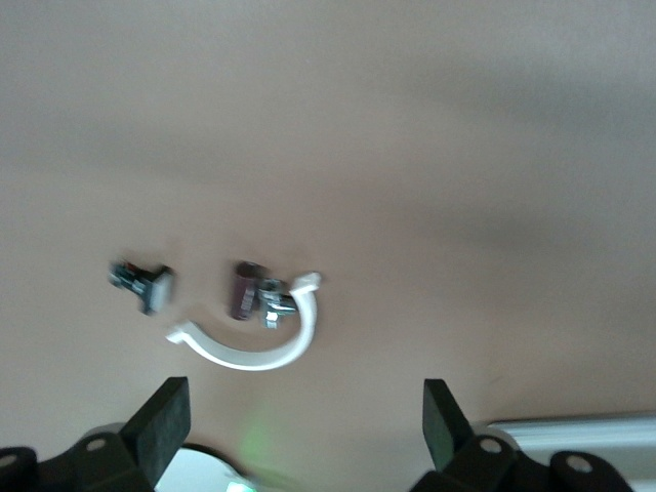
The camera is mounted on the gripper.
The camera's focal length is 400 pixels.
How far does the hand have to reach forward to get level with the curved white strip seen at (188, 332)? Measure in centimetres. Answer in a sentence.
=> The axial distance from the jaws to the curved white strip seen at (188, 332) is 30.5 cm.
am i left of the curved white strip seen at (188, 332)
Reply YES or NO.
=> NO
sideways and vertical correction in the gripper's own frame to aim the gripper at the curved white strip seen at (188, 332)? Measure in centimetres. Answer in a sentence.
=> The sideways and vertical offset from the gripper's axis to the curved white strip seen at (188, 332) is 16.1 cm left and 6.3 cm down.
